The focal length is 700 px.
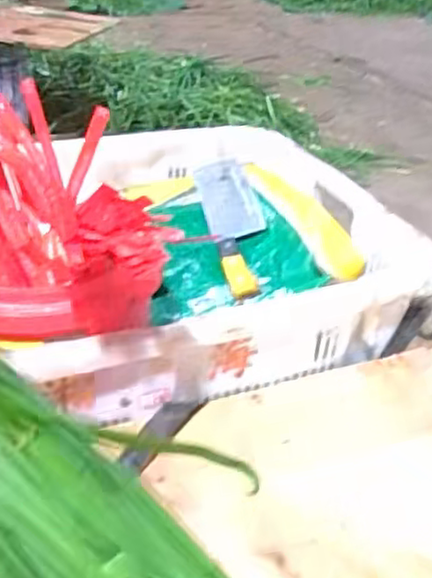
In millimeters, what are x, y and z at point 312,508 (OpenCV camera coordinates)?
(79, 176, 586)

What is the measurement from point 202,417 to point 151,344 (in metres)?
0.10

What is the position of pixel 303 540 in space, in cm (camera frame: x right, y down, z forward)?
(6.8, 19.2, 56.0)

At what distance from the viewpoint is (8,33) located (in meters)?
1.46

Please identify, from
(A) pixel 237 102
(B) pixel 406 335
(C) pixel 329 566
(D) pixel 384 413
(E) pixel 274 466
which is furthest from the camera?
(A) pixel 237 102

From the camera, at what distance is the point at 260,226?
84.7cm

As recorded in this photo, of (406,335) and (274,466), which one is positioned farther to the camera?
(406,335)

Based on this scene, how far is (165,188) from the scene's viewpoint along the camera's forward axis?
95.6 cm

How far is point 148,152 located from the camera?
1.00 m

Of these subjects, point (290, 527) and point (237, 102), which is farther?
point (237, 102)

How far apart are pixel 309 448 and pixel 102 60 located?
56.85 inches

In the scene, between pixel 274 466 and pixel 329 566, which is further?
pixel 274 466

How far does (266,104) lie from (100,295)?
1289mm

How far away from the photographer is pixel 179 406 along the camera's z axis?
0.66 meters

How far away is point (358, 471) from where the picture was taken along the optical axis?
623mm

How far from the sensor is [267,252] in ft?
2.71

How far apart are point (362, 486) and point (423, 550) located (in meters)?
0.07

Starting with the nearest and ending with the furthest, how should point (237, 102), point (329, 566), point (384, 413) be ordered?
point (329, 566)
point (384, 413)
point (237, 102)

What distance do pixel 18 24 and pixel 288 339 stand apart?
3.657 feet

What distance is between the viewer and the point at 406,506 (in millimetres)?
596

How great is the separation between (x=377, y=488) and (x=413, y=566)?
7.6cm

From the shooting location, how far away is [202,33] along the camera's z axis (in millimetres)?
2773

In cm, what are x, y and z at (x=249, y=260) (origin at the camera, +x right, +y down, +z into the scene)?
(4.0, -3.5, 82.7)
